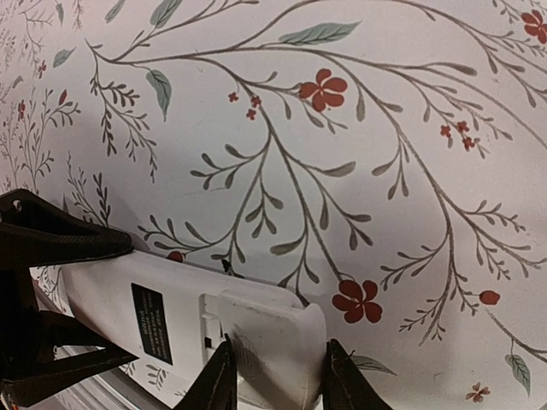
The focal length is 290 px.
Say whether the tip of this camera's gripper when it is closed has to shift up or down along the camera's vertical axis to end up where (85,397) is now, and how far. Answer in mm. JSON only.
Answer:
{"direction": "down", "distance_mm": 120}

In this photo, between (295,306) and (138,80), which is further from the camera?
(138,80)

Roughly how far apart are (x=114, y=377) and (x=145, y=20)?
0.228m

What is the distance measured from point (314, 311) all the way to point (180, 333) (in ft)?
0.178

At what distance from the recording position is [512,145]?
0.072 m

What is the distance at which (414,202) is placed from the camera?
8.6cm

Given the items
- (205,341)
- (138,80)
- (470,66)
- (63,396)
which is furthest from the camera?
(63,396)

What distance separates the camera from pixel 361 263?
3.70 inches

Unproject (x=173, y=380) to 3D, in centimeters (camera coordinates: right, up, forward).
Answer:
(-5.5, -9.7, 13.3)

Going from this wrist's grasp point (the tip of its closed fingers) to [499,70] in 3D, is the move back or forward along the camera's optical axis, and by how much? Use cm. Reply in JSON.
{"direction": "back", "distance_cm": 2.3}

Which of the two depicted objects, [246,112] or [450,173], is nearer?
[450,173]

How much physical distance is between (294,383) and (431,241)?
63 mm

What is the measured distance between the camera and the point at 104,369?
0.369 ft

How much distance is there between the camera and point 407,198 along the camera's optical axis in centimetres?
8.7

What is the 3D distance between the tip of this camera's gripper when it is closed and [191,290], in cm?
3.8

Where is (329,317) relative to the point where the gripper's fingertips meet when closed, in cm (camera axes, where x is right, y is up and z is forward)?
(1.9, 1.1, 0.6)

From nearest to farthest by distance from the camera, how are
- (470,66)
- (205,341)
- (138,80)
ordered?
(470,66) < (205,341) < (138,80)

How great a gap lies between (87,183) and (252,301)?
0.388ft

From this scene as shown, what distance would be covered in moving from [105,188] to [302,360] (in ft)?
0.404

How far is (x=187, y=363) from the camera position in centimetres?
10.3

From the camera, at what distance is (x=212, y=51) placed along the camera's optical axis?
105mm

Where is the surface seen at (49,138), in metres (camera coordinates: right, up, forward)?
(-0.152, 0.043, 0.153)

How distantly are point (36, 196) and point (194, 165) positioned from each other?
3.71 inches

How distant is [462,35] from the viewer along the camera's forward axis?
73 mm

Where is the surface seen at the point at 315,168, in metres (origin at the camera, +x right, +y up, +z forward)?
(0.014, 0.011, 0.096)

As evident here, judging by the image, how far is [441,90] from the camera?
3.11 inches

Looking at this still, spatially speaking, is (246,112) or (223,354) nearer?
(223,354)
